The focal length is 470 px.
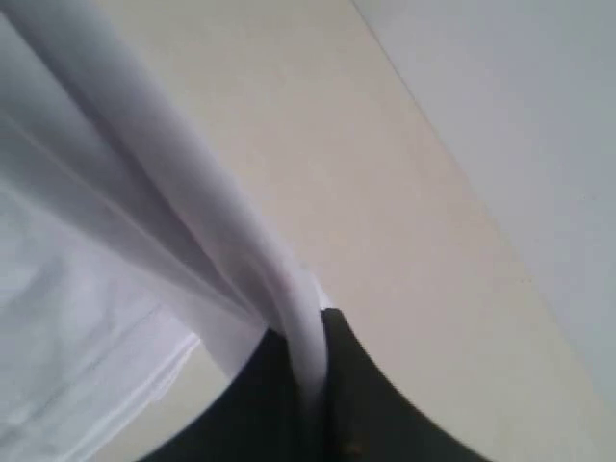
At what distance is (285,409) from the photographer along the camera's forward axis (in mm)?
74

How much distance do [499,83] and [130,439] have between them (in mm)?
306

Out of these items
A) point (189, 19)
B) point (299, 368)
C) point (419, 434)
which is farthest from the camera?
point (189, 19)

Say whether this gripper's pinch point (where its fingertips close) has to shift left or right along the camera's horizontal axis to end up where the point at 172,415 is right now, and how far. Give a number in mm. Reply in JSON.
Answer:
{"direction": "left", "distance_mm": 61}

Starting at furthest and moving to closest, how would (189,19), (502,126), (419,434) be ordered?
(502,126), (189,19), (419,434)

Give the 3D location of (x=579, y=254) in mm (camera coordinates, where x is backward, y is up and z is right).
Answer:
(-376, -33, 215)

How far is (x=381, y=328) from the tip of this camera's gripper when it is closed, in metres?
0.195

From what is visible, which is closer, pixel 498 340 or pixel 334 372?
pixel 334 372

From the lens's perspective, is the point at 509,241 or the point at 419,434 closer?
the point at 419,434

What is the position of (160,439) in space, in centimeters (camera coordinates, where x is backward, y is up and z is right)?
(-21.3, -10.1, -6.5)

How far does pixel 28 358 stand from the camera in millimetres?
193

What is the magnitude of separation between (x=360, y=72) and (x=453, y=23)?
2.74 inches

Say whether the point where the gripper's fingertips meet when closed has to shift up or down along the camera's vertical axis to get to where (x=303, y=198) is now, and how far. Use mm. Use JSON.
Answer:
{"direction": "up", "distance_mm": 40}

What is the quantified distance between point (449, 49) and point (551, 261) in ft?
0.643

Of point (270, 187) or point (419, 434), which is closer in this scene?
point (419, 434)

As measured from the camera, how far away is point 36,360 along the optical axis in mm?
194

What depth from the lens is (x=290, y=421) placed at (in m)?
0.071

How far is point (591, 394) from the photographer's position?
448mm

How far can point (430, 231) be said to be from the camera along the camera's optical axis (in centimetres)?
35.5

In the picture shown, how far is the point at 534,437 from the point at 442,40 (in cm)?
31.4

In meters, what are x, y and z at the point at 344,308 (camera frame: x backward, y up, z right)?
(-0.289, -0.058, 0.023)

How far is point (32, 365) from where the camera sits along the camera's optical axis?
0.193 metres

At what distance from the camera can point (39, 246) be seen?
0.664ft

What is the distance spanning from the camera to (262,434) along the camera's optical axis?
66 millimetres

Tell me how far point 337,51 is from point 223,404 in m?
0.300

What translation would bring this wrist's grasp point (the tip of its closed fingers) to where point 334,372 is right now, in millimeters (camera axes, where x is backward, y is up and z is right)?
(35, 3, 6)

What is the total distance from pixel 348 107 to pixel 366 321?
14.6 cm
